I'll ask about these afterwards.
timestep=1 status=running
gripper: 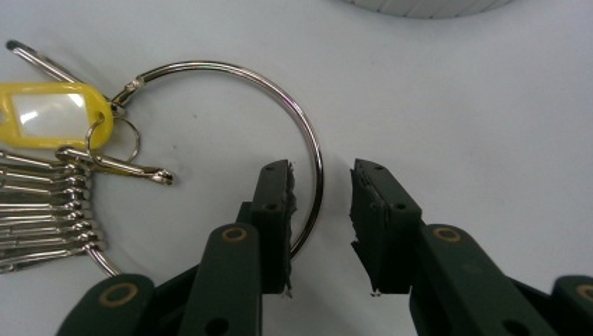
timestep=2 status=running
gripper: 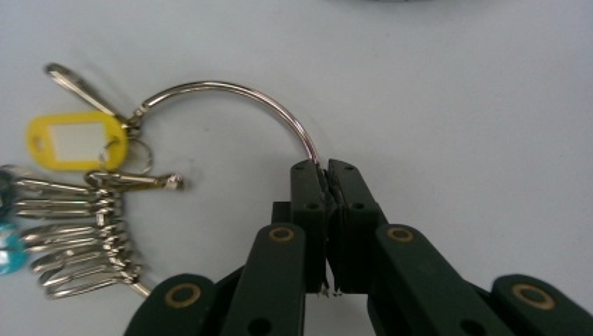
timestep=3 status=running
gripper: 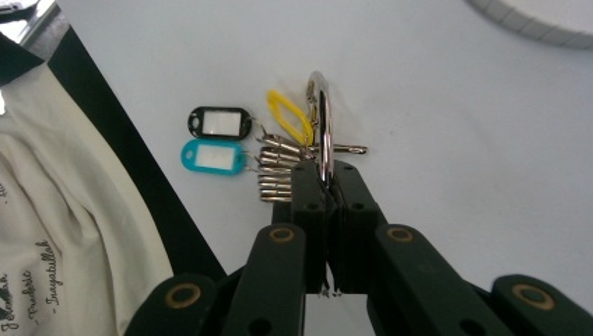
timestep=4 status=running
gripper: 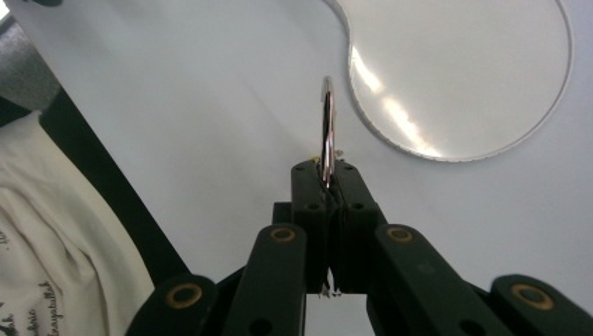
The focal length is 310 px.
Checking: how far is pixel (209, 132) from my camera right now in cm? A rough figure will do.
29

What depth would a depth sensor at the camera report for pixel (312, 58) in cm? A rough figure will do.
27

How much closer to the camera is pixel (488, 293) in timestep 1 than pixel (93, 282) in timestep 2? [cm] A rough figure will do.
7

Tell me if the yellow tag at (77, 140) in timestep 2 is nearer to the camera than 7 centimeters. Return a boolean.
false

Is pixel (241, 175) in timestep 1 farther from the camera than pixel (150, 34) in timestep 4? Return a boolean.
false

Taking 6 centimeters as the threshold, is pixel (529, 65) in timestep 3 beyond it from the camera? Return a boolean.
true

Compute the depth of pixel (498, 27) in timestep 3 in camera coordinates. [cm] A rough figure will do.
16

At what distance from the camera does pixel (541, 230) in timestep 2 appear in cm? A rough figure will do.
11

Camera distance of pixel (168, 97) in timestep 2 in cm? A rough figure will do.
11

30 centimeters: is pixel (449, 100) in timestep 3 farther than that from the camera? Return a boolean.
false

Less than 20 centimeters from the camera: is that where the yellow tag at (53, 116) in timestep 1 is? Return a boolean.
true

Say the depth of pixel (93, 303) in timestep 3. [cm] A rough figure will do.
28

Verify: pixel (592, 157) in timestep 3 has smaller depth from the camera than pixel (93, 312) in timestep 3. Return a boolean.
true

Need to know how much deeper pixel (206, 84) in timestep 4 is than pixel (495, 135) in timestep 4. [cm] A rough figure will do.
4

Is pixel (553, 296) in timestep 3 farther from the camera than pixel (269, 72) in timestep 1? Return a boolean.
false

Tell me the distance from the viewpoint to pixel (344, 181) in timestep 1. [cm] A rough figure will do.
12

